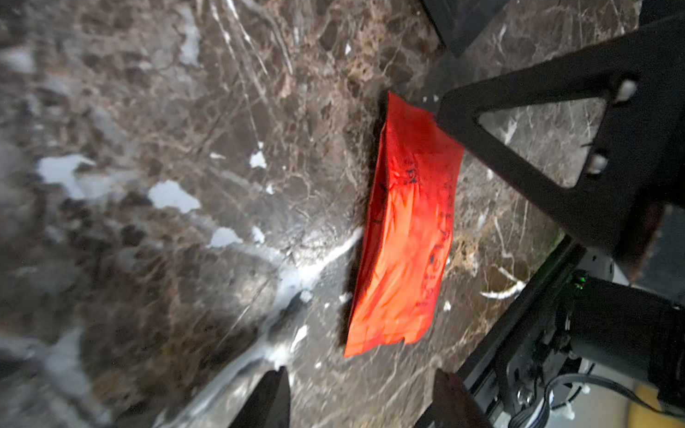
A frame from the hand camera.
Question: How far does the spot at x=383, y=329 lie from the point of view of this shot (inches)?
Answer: 5.7 inches or so.

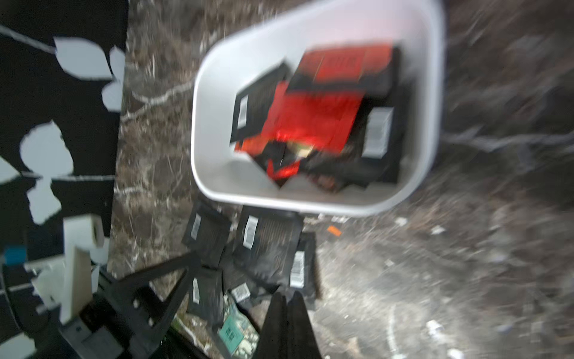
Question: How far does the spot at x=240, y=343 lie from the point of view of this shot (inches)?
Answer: 11.0 inches or so.

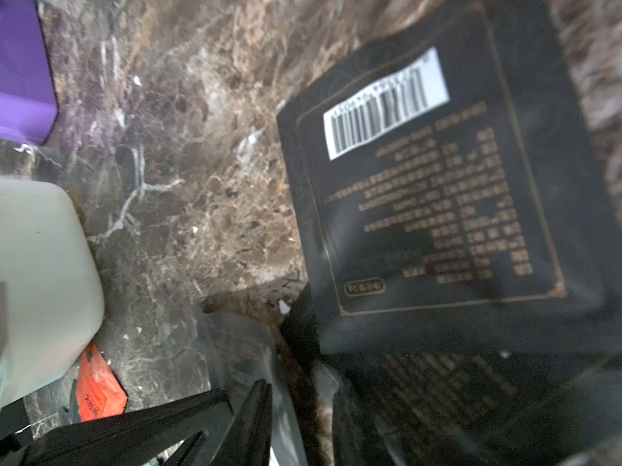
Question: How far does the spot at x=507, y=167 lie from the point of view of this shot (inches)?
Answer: 2.8 inches or so.

